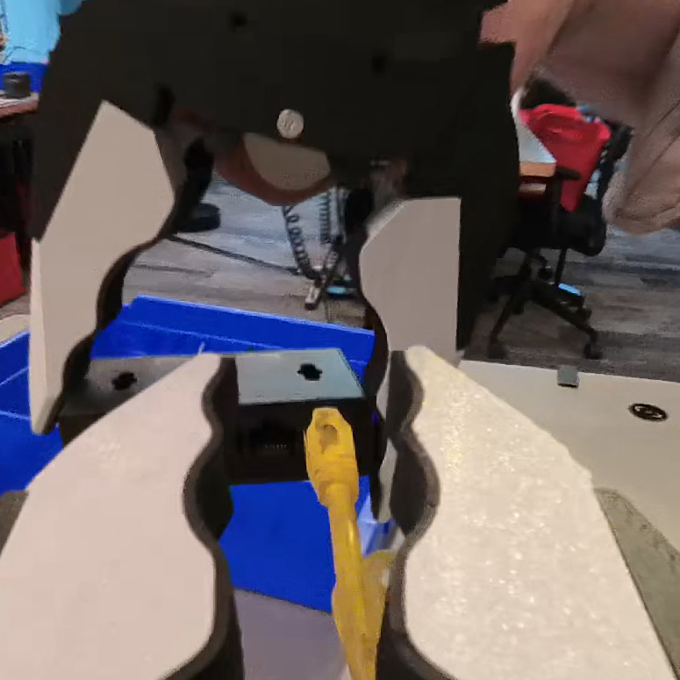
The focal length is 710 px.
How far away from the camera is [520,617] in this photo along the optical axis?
73mm

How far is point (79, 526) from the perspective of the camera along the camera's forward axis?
3.28 inches

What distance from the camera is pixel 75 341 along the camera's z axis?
0.19 meters

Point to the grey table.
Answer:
(609, 452)

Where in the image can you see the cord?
(335,489)

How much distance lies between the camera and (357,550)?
0.15 m

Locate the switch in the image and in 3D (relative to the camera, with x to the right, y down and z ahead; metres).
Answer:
(271, 439), at (-0.020, 0.029, 0.192)

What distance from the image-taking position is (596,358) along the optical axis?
2.62 meters

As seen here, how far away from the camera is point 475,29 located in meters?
0.16
